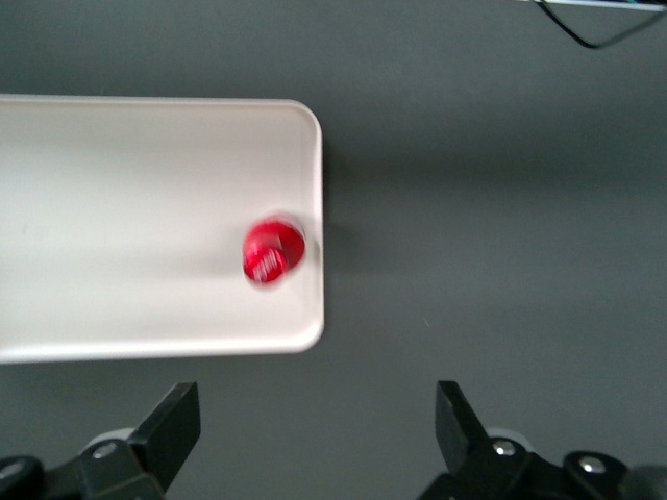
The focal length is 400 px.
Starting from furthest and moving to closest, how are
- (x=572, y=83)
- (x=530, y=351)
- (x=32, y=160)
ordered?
(x=530, y=351) > (x=572, y=83) > (x=32, y=160)

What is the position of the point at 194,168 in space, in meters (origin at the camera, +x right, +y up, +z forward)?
(-0.146, 0.084, 0.407)

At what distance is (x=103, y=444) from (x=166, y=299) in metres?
0.34

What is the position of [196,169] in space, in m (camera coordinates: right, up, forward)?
(-0.144, 0.083, 0.408)

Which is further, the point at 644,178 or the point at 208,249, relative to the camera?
the point at 644,178

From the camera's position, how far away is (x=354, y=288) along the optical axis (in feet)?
1.46

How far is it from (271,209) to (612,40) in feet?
1.36

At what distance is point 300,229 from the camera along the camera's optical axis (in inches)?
16.81

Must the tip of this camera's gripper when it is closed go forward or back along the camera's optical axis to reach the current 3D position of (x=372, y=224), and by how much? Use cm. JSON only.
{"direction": "forward", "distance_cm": 28.2}

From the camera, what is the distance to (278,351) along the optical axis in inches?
17.57

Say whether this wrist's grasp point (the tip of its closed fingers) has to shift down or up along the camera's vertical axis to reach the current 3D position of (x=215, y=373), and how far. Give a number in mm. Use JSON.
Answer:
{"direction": "down", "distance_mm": 83}

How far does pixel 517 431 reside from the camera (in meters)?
0.49

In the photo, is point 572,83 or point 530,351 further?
point 530,351

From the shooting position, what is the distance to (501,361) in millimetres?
478

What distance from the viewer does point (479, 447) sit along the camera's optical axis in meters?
0.10

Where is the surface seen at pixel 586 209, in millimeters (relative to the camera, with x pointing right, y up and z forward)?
(287, 47, 461)

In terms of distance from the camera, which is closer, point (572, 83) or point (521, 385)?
point (572, 83)

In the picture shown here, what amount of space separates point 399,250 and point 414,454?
0.25 metres

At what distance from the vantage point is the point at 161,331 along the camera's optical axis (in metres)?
0.43

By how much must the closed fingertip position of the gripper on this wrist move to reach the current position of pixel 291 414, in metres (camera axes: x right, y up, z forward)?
(-0.044, -0.135, 0.305)

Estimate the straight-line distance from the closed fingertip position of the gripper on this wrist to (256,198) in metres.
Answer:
0.29

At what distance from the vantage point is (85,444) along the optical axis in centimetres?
43.9

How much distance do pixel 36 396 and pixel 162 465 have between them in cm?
42.5

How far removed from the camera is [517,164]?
0.44m

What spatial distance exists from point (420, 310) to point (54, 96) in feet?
1.42

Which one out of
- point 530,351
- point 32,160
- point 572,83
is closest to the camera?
point 32,160

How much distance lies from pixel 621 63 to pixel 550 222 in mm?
190
